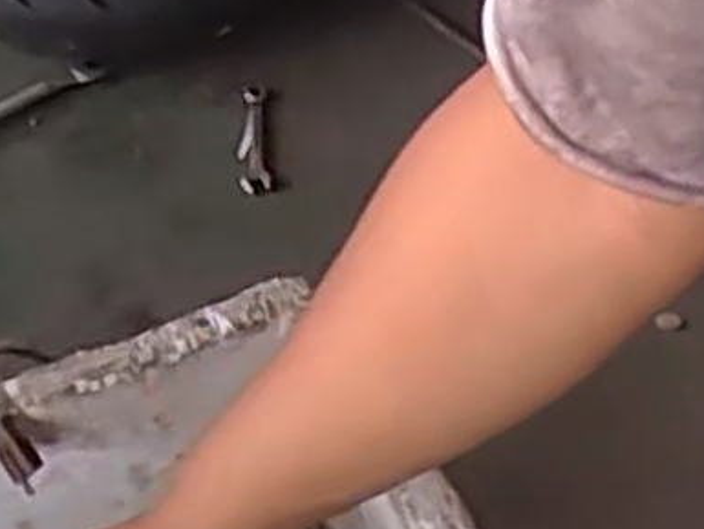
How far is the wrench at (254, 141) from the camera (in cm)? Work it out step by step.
Edges: (249, 86), (259, 197)
True span across the view ≈ 8.7 cm
Apparent span = √((259 - 249)² + (197 - 86)²) = 111 px
Focal length ≈ 1370 px
Depth = focal length × true span / apparent span = 1370 × 8.7 / 111 = 107.4 cm
